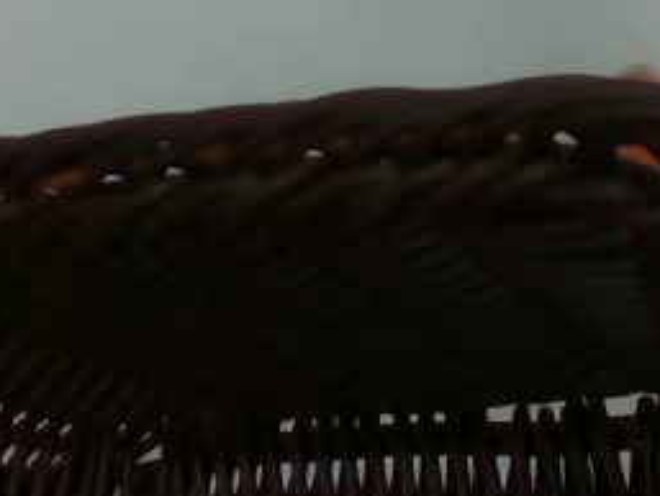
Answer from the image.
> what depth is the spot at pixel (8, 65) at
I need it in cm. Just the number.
43.1
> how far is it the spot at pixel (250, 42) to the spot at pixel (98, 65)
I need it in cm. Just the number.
4.4
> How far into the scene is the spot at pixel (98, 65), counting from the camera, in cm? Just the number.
43.7
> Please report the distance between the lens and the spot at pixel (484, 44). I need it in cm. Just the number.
46.4
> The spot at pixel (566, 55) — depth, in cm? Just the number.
46.9
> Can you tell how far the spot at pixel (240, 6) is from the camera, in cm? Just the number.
45.4
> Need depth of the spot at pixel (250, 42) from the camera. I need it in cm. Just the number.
44.9
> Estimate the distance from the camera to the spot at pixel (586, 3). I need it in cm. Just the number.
47.9
